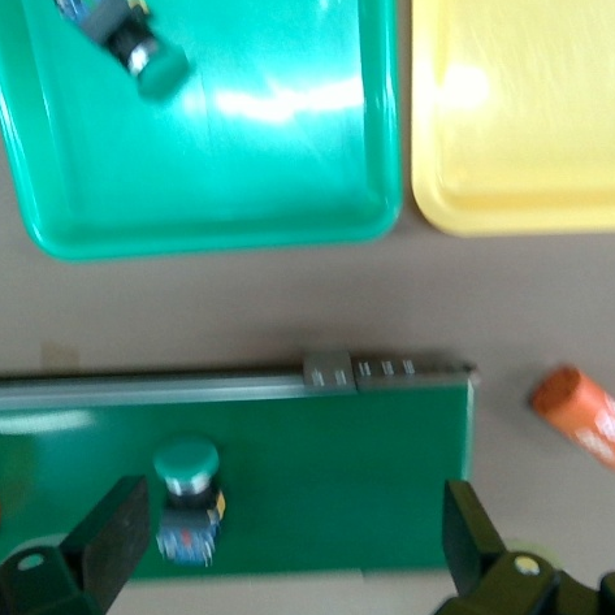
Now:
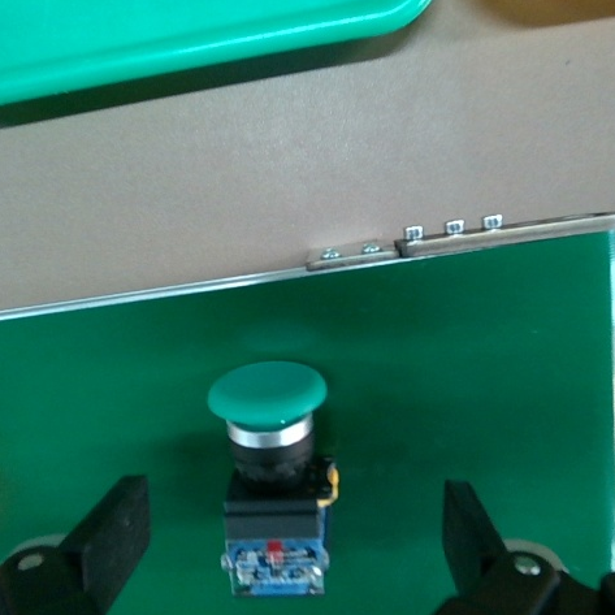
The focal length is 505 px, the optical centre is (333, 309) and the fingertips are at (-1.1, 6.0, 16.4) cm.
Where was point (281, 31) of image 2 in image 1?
[304, 235]
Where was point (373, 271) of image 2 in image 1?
[334, 396]
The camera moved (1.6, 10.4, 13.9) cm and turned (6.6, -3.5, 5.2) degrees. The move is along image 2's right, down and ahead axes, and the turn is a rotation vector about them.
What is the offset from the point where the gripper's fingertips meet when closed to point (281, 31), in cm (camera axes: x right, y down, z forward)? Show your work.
Match in image 1: (304, 235)
Lens distortion: small
With the camera's turn undone = (304, 235) rotated by (-6.6, 3.5, -5.2) degrees = (331, 295)
Parallax in y = 295 - 31 = 264 px
Pixels from centre = 295 - 309 = -14 px
Depth = (focal length × move down - pixels from centre × move ahead) / parallax = (505 × 10.4 - (-14) × 13.9) / 264 = (5252 - (-194.6)) / 264 = 5446.6 / 264 = 20.6 cm
Right of the camera = (x - centre x) × depth / focal length = (281 - 333) × 20.6 / 505 = -2.1 cm
Down from the camera = (y - centre y) × depth / focal length = (31 - 309) × 20.6 / 505 = -11.3 cm
From the fingertips = (right, down, depth) - fingertips = (-2.1, -11.3, 20.6) - (-1.1, 6.0, 16.4) = (-1.0, -17.3, 4.2) cm
Would closing now pinch that exact spot? no
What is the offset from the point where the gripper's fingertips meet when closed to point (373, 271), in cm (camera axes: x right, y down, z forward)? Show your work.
Match in image 1: (334, 396)
Lens distortion: small
With the camera's turn undone = (334, 396) rotated by (-6.6, 3.5, -5.2) degrees = (376, 456)
Parallax in y = 456 - 271 = 185 px
Pixels from centre = 456 - 309 = 147 px
Depth = (focal length × move down - pixels from centre × move ahead) / parallax = (505 × 10.4 - 147 × 13.9) / 185 = (5252 - 2043.3) / 185 = 3208.7 / 185 = 17.3 cm
Right of the camera = (x - centre x) × depth / focal length = (373 - 333) × 17.3 / 505 = 1.4 cm
Down from the camera = (y - centre y) × depth / focal length = (271 - 309) × 17.3 / 505 = -1.3 cm
From the fingertips = (right, down, depth) - fingertips = (1.4, -1.3, 17.3) - (-1.1, 6.0, 16.4) = (2.5, -7.3, 0.9) cm
Would closing now pinch that exact spot? no
